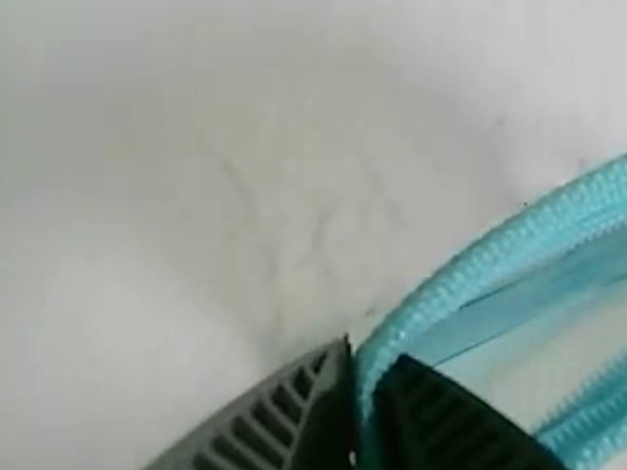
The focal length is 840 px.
The spot at pixel x=171, y=110 — depth? No need to be exact.
Approx. 33 cm.

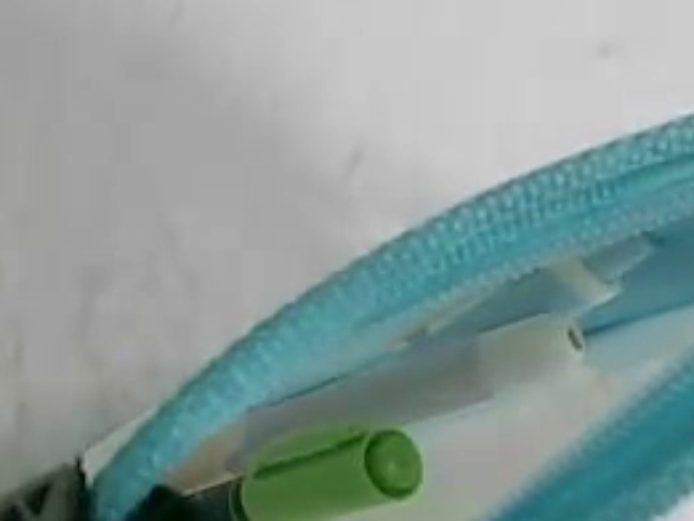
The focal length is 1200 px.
The pouch at x=554, y=211 — depth? No need to be exact.
Approx. 14 cm.

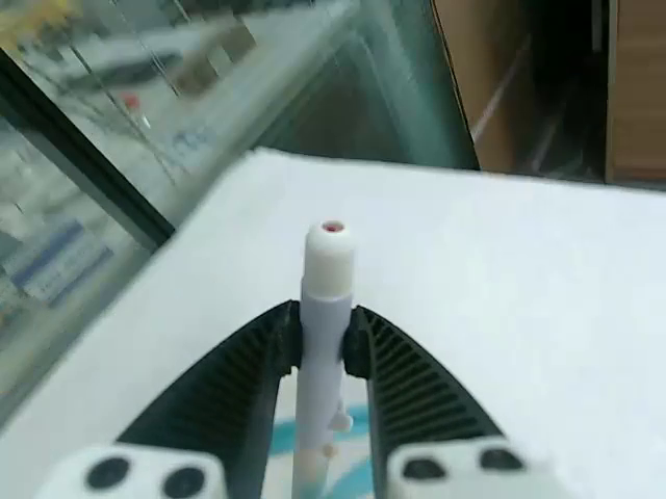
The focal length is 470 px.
The spot at pixel x=29, y=440 — depth? No need to be exact.
Approx. 51 cm.

